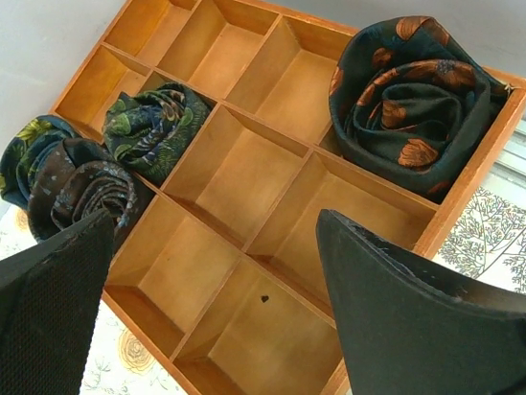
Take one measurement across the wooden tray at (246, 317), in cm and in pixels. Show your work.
Actual span ≈ 25.7 cm
Opposite edges: (142, 341), (342, 25)
Span in the image = √((342 − 142)² + (341 − 25)²) = 374 px
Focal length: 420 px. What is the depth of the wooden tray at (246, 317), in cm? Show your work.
Distance = focal length × actual span ÷ span in the image = 420 × 25.7 ÷ 374 = 28.9 cm
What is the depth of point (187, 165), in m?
0.318
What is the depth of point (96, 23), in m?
0.429
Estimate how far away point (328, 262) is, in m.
0.138
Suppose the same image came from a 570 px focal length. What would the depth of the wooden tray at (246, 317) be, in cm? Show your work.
Distance = focal length × actual span ÷ span in the image = 570 × 25.7 ÷ 374 = 39.2 cm
